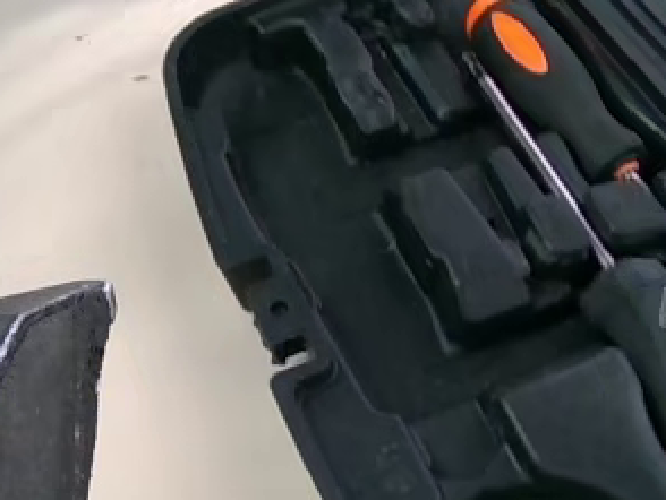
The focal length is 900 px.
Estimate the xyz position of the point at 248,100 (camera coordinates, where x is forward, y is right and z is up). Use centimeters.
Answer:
(29.6, -2.8, 4.9)

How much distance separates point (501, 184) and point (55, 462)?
0.656 feet

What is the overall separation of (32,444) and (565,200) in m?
0.20

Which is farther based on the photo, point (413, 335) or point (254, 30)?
point (254, 30)

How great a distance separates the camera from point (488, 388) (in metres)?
0.23

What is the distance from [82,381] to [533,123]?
0.21 metres

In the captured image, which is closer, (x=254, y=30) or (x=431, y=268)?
(x=431, y=268)

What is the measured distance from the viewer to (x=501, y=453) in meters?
0.21

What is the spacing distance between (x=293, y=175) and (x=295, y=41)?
0.171 ft

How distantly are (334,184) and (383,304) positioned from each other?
47 millimetres

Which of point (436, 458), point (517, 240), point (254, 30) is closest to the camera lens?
point (436, 458)

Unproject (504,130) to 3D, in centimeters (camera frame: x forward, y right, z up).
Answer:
(28.0, 5.3, 3.7)

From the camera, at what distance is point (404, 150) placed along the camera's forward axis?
11.13 inches

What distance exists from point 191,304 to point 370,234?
0.06m

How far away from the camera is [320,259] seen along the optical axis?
10.10 inches

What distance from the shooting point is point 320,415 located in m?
0.21

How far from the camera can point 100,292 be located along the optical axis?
0.10m

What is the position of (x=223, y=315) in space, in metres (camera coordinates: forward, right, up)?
(0.258, -0.031, -0.019)

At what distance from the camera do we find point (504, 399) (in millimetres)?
218

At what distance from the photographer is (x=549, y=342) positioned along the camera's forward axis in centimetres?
23.7

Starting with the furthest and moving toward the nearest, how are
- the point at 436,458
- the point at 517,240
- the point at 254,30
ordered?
the point at 254,30
the point at 517,240
the point at 436,458

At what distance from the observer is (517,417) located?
0.21 metres

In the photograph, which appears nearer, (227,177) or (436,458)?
(436,458)
